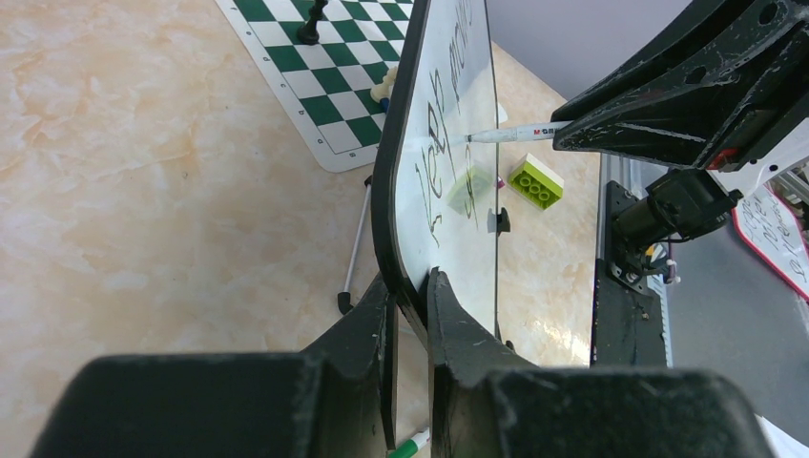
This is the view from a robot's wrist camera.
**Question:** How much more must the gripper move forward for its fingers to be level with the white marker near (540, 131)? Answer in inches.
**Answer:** around 5.0 inches

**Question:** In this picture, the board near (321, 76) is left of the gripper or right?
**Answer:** left

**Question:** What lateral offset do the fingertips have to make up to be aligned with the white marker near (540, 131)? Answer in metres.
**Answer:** 0.079 metres right

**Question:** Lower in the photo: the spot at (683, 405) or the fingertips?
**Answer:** the spot at (683, 405)

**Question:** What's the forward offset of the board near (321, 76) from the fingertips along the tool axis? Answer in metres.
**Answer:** around 0.348 metres

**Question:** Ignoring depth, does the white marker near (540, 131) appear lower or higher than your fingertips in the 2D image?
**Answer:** higher

